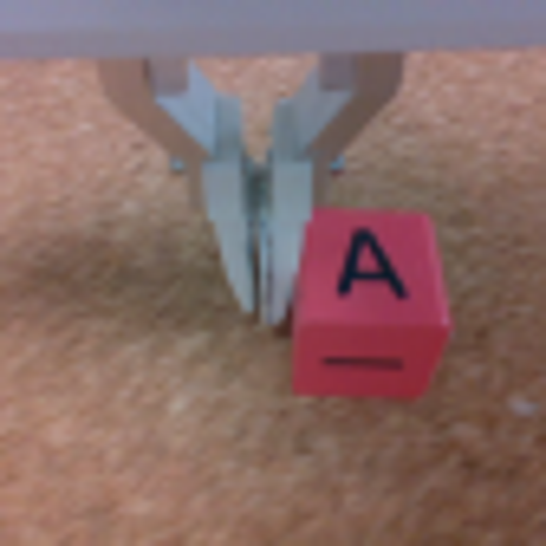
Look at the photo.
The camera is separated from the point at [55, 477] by 16.4 centimetres.
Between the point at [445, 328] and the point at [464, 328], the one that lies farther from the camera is the point at [464, 328].
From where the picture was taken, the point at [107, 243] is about 21.0 centimetres away.
